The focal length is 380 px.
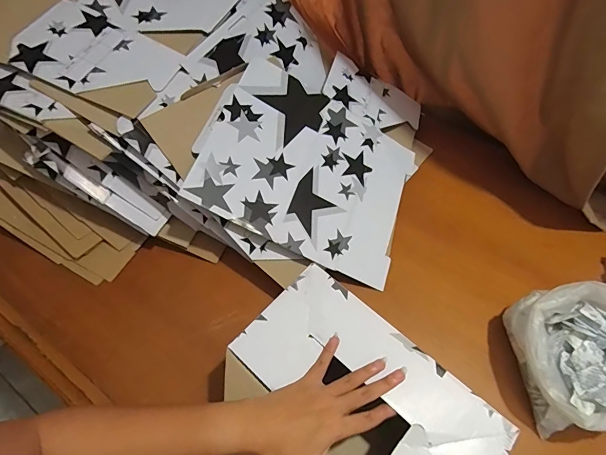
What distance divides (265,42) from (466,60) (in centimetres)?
32.9

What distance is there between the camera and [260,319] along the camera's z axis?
446 mm

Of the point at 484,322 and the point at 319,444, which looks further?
the point at 484,322

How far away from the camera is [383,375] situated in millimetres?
404

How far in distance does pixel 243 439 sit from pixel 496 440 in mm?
250

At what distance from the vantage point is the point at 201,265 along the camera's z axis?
588 millimetres

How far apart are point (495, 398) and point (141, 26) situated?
2.359ft

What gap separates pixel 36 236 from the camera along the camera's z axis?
0.594m

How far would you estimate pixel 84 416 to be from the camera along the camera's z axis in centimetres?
33.0

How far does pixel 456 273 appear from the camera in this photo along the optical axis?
61.0cm

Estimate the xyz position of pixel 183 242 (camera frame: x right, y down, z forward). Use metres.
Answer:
(-0.186, 0.023, 0.594)

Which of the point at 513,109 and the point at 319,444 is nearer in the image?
the point at 319,444

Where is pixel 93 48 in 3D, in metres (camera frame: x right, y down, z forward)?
(-0.289, -0.247, 0.527)

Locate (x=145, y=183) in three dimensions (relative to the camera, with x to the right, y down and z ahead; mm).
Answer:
(-232, -65, 563)

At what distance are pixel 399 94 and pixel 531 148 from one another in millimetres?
256

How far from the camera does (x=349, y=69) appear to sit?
2.298 ft

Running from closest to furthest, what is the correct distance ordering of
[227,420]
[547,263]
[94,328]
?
[227,420]
[94,328]
[547,263]

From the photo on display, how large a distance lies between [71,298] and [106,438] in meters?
0.308

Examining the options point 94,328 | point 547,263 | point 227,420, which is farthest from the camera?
point 547,263

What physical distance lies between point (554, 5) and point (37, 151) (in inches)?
28.14

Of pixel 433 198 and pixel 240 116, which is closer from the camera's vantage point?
pixel 240 116

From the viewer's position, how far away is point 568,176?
58.6 centimetres

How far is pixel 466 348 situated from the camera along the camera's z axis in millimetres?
535
